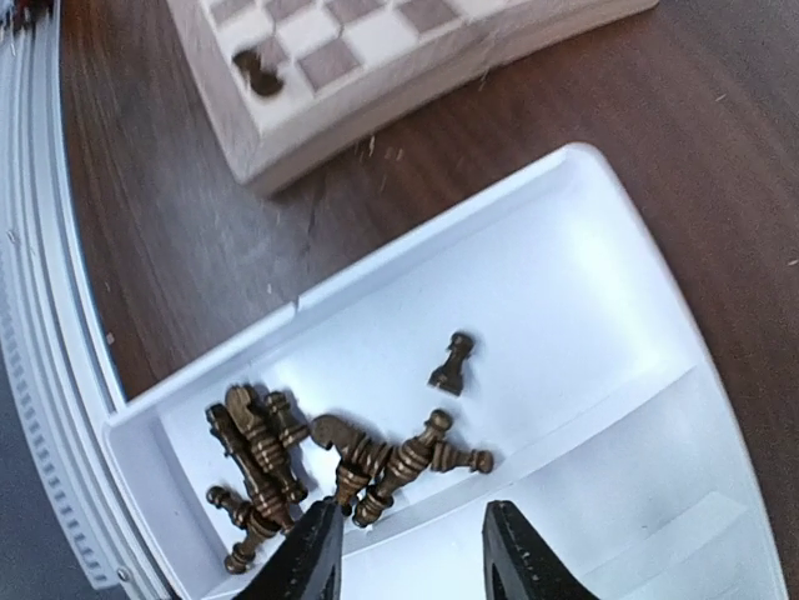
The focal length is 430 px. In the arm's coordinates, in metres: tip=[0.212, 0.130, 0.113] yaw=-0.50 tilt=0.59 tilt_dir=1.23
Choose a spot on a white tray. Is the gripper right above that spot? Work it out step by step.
White tray: pixel (562, 288)
Spot straight below the gripper: (433, 455)
Gap right in the image ≈ 0.062 m
Gap up in the image ≈ 0.073 m
Image right, in the arm's axes = (cos(yaw), sin(yaw)) = (cos(-0.50), sin(-0.50)) = (0.878, -0.479)
Image up, in the arm's axes = (-sin(yaw), cos(yaw)) = (0.479, 0.878)
Move = gap right × image right + gap up × image up = 0.062 × (0.878, -0.479) + 0.073 × (0.479, 0.878) = (0.089, 0.034) m
New position = tip + move = (0.212, 0.130) + (0.089, 0.034) = (0.301, 0.164) m
Length of the move = √(0.089² + 0.034²) = 0.095 m
Lined up (within 0.02 m)? 0.095 ≥ 0.02, so no
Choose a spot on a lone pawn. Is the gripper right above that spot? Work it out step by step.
Lone pawn: pixel (452, 363)
Spot straight below the gripper: (433, 455)
Gap right in the image ≈ 0.009 m
Gap up in the image ≈ 0.040 m
Image right, in the arm's axes = (cos(yaw), sin(yaw)) = (cos(-0.50), sin(-0.50)) = (0.878, -0.479)
Image up, in the arm's axes = (-sin(yaw), cos(yaw)) = (0.479, 0.878)
Move = gap right × image right + gap up × image up = 0.009 × (0.878, -0.479) + 0.040 × (0.479, 0.878) = (0.027, 0.031) m
New position = tip + move = (0.212, 0.130) + (0.027, 0.031) = (0.239, 0.161) m
Length of the move = √(0.027² + 0.031²) = 0.041 m
Lined up (within 0.02 m)? 0.041 ≥ 0.02, so no
